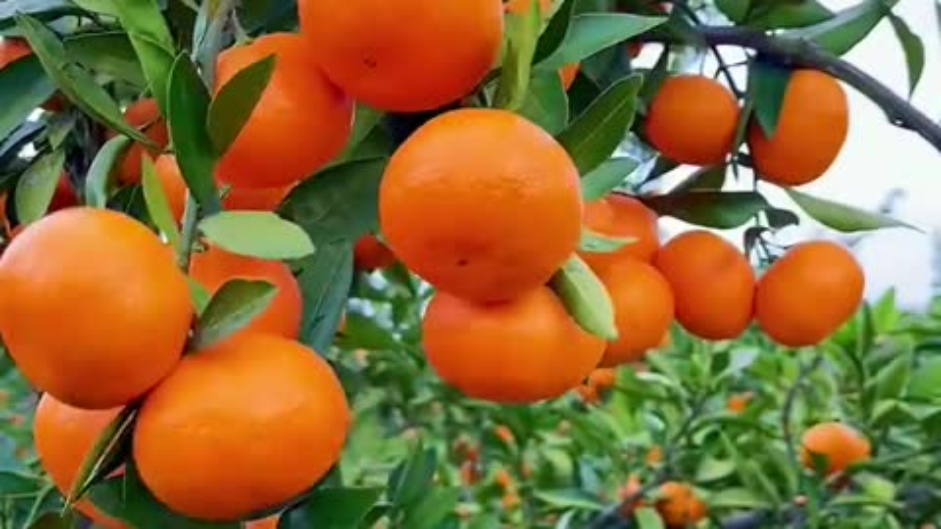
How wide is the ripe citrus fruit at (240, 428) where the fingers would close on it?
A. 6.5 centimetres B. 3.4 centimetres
A. 6.5 centimetres
